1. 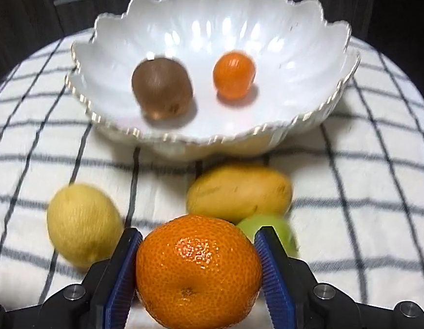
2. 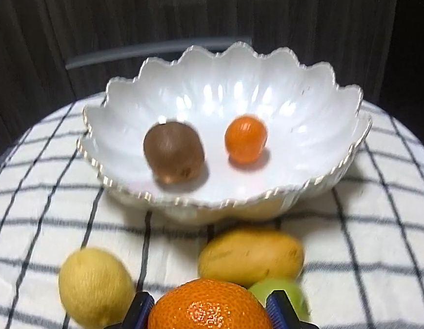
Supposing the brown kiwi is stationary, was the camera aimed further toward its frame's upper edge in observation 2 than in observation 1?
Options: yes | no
yes

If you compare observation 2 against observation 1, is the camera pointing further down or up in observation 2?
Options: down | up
up

